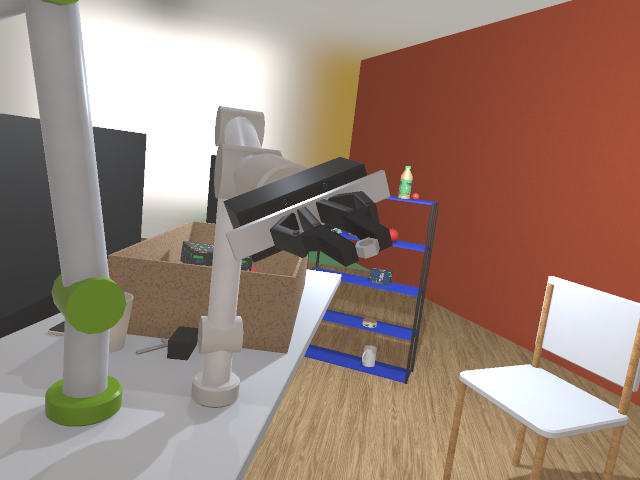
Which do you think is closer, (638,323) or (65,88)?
(65,88)

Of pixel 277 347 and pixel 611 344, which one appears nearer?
pixel 277 347

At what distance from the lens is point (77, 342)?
69.4cm

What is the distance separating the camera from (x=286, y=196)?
1.187 feet

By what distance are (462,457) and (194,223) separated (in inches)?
60.62

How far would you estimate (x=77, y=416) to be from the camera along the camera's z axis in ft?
2.268

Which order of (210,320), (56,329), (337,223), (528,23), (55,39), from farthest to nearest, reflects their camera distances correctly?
(528,23) → (56,329) → (210,320) → (55,39) → (337,223)

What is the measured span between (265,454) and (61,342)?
124.7 centimetres

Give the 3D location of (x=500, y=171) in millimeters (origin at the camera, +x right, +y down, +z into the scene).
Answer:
(1460, -554, 3896)

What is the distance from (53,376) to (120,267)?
26.4 cm

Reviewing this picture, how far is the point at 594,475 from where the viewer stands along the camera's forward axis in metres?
2.096

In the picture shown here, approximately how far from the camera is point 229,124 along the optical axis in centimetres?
68.8

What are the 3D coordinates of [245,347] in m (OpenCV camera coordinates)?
(-0.161, 0.233, 1.043)

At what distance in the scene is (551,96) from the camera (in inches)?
137.00

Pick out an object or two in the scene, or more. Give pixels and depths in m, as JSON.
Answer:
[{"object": "nut", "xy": [367, 247], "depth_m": 0.285}]

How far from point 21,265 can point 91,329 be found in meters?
0.820

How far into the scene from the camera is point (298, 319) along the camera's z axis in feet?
4.168

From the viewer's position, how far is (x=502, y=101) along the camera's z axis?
12.806 feet
